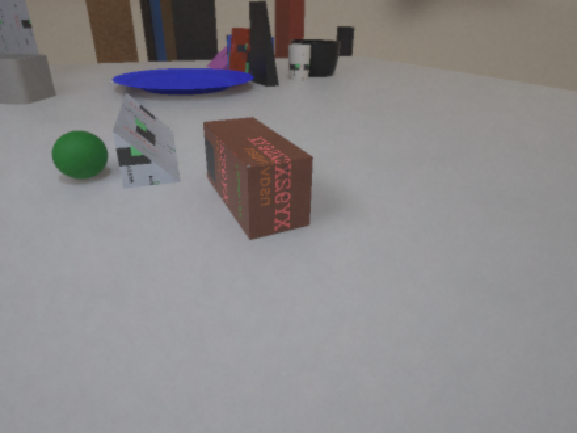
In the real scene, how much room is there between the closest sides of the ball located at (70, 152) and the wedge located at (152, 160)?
11 mm.

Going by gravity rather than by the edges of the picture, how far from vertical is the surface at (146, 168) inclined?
0°.

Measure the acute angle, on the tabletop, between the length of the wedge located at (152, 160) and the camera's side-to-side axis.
72°.

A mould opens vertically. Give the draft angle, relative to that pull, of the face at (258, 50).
0°.

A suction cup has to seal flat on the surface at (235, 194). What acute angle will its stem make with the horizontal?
0°.

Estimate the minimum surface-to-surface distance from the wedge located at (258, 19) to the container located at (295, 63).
62 mm.

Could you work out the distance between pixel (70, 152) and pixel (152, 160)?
61 mm.

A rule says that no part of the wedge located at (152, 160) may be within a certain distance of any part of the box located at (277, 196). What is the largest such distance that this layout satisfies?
22 mm.

